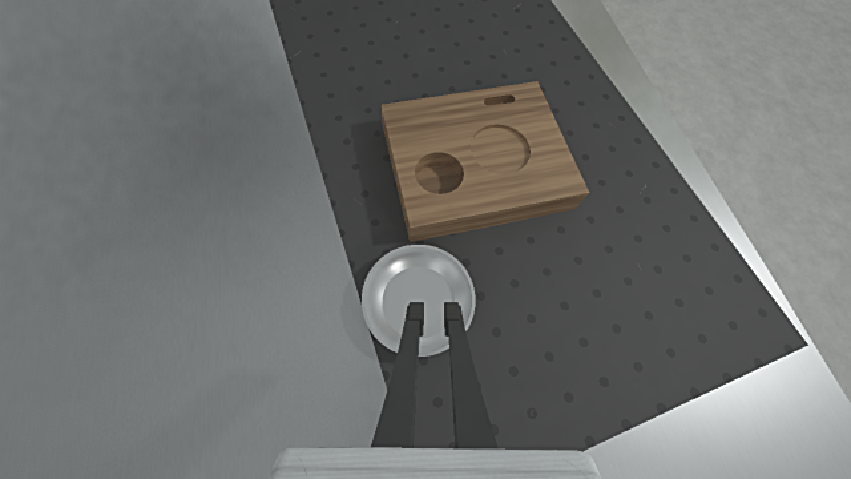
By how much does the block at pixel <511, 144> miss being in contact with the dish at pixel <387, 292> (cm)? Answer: 0.9
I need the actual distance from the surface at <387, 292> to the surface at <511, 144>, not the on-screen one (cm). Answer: 16.1
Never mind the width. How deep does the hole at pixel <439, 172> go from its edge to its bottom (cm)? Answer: 1.8
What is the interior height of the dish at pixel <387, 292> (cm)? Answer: 1.3
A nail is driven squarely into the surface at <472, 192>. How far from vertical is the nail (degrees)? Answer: 0
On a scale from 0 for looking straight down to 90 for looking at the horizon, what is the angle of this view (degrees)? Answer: 23
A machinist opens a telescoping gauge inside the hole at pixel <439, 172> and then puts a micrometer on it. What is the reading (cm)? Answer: 3.9
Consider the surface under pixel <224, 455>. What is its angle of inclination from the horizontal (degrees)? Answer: 0
